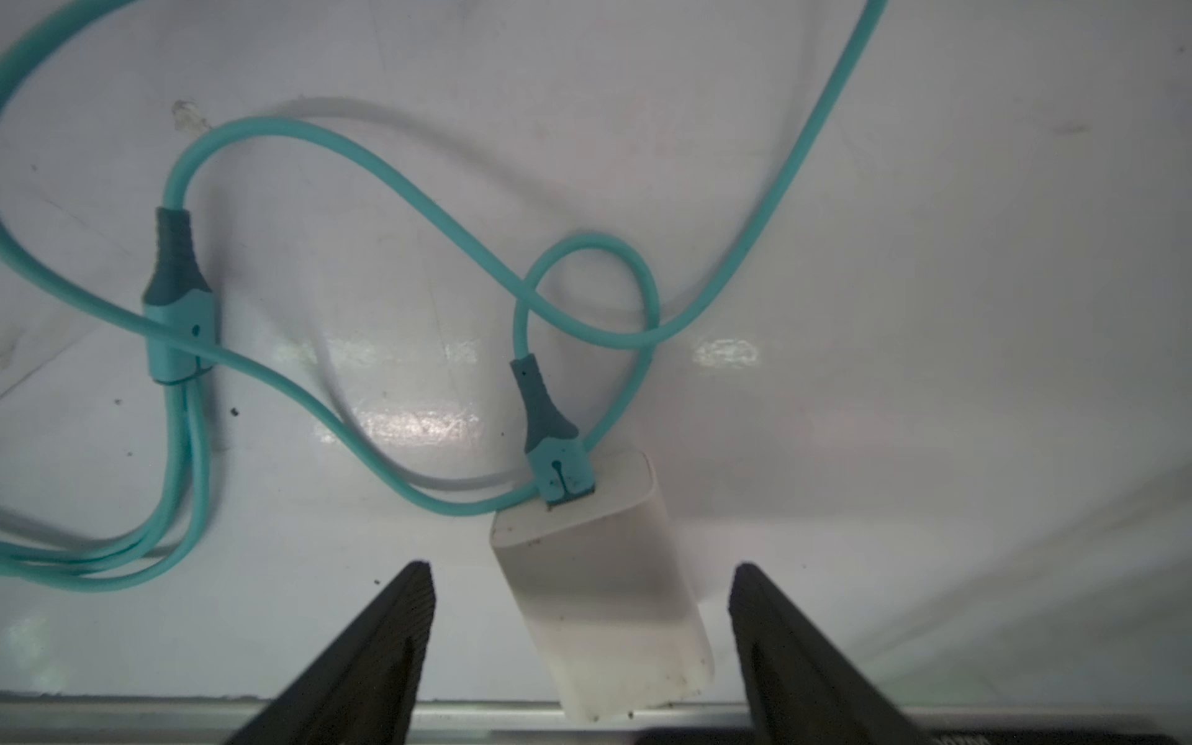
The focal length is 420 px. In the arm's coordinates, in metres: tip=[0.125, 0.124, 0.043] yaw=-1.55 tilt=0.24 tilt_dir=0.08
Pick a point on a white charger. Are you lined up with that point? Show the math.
White charger: at (600, 600)
Where the gripper would land: (585, 568)
Gap right in the image ≈ 0.004 m
Gap up in the image ≈ -0.009 m
Image right, in the arm's axes = (cos(yaw), sin(yaw)) = (cos(-1.55), sin(-1.55)) = (0.021, -1.000)
Image up, in the arm's axes = (-sin(yaw), cos(yaw)) = (1.000, 0.021)
Move = gap right * image right + gap up * image up = 0.004 * (0.021, -1.000) + (-0.009) * (1.000, 0.021) = (-0.009, -0.004) m
New position = tip + move = (0.125, 0.124) + (-0.009, -0.004) = (0.116, 0.120) m
Length of the move = sqrt((-0.009)^2 + (-0.004)^2) = 0.010 m
Lined up (within 0.02 m)? 0.010 < 0.02, so yes
